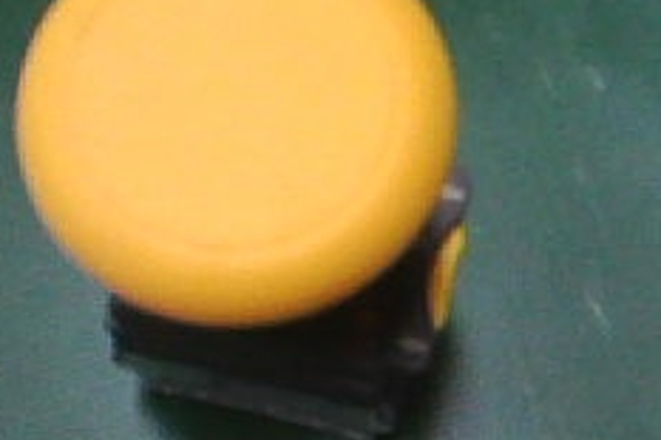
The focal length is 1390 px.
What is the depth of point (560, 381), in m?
0.187
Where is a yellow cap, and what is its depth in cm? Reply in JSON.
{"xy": [236, 83], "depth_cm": 11.9}
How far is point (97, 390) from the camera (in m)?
0.187
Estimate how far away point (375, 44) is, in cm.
12.0
